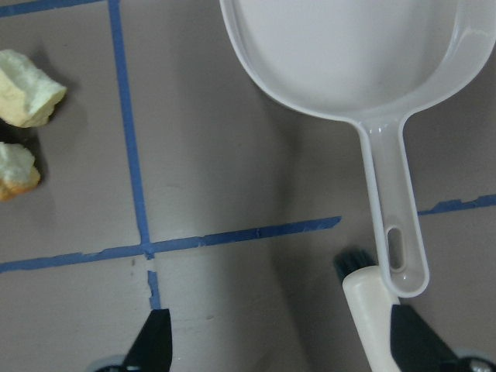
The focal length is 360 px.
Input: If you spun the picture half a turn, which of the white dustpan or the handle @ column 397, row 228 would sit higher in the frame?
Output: The handle
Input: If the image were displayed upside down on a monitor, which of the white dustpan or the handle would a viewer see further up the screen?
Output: The handle
